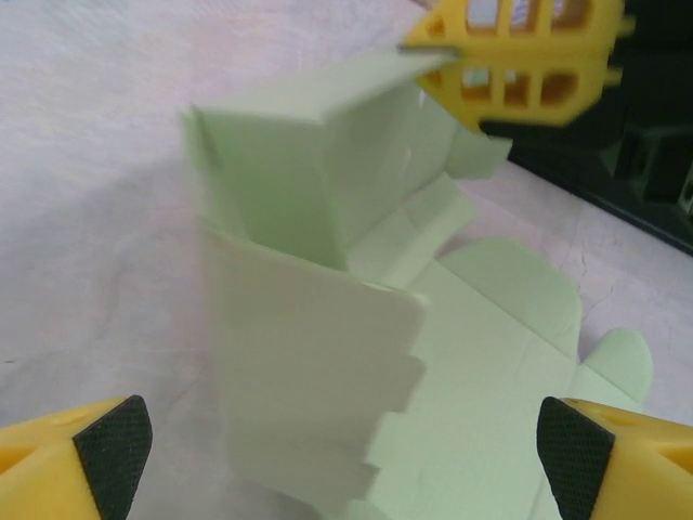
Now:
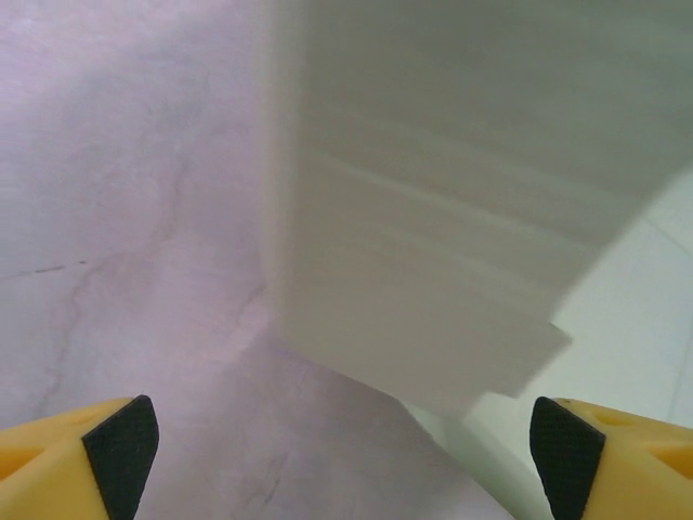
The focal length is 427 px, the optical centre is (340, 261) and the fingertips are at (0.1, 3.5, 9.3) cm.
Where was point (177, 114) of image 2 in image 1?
[120, 218]
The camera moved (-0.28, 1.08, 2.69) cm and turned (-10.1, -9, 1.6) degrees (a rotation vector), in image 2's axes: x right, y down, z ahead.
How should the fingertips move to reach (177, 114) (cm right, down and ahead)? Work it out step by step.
Match in image 1: (120, 218)
Lens distortion: small
Corrected for the turn = (120, 218) rotated by (10.1, 9, -1.6) degrees = (192, 150)
Parallax in y = 150 - 114 = 36 px
Pixels from centre = 150 - 261 = -111 px
Depth = (focal length * move down - pixels from centre * move ahead) / parallax = (427 * 1.08 - (-111) * 2.69) / 36 = (461.16 - (-298.59)) / 36 = 759.75 / 36 = 21.1 cm
Right of the camera = (x - centre x) * depth / focal length = (177 - 340) * 21.1 / 427 = -8.1 cm
Down from the camera = (y - centre y) * depth / focal length = (114 - 261) * 21.1 / 427 = -7.3 cm
Offset = (right, down, depth) - fingertips = (-8.1, -7.3, 21.1) - (0.1, 3.5, 9.3) = (-8.2, -10.8, 11.8) cm
Would closing now pinch that exact spot? no
